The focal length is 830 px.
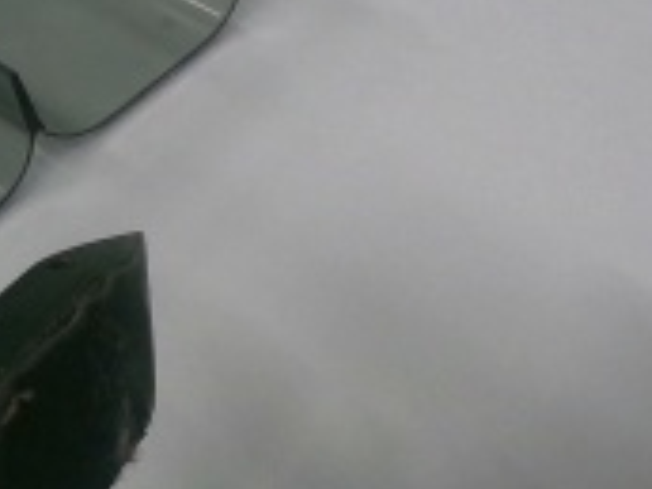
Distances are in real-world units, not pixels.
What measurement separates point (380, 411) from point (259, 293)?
3.2 centimetres

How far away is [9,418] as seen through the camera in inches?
2.60

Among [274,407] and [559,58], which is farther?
[559,58]

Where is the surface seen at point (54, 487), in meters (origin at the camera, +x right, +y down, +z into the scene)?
(-0.023, 0.021, 0.073)

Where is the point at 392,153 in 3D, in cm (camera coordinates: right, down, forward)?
(1.4, -1.9, 17.0)

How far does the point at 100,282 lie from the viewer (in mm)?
81

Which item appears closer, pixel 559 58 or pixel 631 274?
pixel 631 274

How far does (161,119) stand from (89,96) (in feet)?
0.052

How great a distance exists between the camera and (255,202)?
0.163 metres

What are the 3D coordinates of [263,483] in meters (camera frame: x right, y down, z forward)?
(-0.010, 0.038, 0.131)

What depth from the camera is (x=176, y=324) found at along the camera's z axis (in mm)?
148

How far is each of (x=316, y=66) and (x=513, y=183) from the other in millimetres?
53

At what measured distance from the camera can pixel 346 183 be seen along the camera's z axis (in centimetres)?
16.6

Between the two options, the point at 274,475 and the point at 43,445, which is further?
the point at 274,475

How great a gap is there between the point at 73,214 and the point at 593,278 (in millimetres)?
100

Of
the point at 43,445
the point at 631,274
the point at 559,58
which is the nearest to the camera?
the point at 43,445

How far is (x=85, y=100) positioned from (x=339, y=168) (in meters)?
0.052

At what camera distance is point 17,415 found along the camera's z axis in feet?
0.220

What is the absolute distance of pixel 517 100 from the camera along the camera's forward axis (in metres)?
0.178

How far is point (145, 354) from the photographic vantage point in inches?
3.55

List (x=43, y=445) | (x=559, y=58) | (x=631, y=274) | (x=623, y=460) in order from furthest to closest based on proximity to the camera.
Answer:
1. (x=559, y=58)
2. (x=631, y=274)
3. (x=623, y=460)
4. (x=43, y=445)

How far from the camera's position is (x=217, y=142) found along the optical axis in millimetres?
172
